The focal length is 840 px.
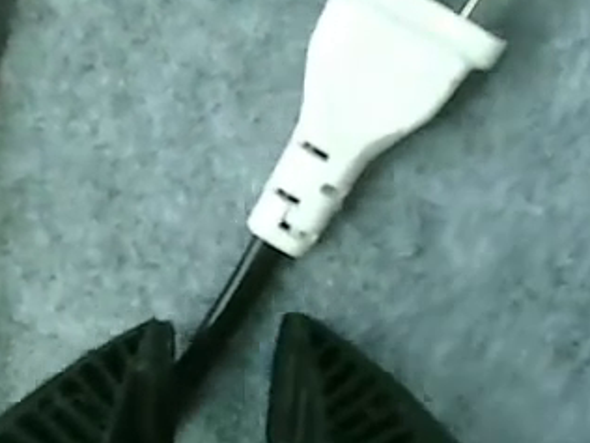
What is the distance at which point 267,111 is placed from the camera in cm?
12.7

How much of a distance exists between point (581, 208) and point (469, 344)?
0.086 ft

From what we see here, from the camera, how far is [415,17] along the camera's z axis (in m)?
0.114

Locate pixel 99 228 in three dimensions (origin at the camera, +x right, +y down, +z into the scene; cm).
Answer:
(-3.1, 0.1, 13.1)

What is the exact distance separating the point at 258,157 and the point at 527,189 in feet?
0.131

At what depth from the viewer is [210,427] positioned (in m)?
0.136

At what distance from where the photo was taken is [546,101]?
12.4 cm

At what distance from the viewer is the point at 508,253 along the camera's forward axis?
12.8 centimetres

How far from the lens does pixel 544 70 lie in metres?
0.124

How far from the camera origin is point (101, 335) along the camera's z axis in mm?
134

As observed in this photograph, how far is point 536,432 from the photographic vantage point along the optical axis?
0.133 metres

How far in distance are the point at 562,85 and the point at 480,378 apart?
45 mm

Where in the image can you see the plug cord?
[228, 294]

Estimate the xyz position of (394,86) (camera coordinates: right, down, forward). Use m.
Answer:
(0.014, -0.019, 0.118)
